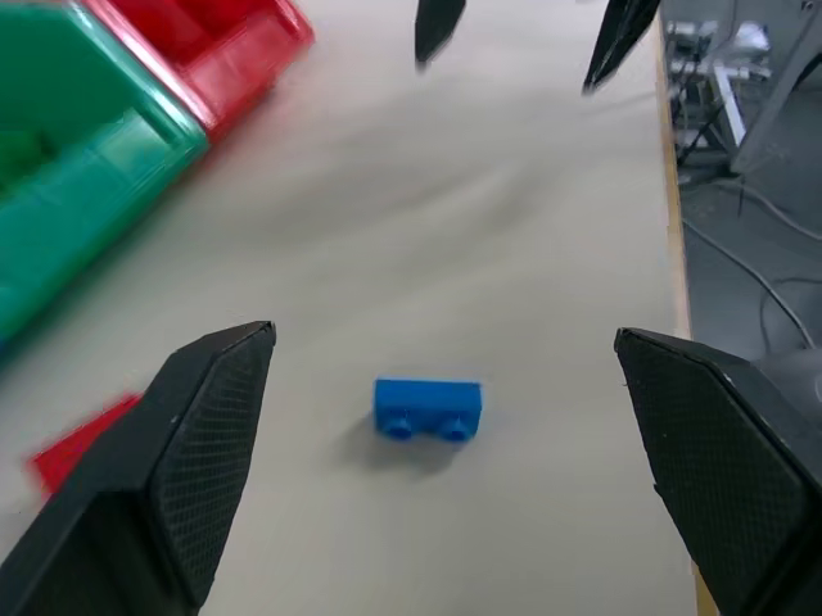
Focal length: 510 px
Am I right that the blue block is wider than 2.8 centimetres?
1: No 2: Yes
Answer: 1: No
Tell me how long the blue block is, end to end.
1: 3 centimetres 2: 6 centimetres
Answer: 1: 3 centimetres
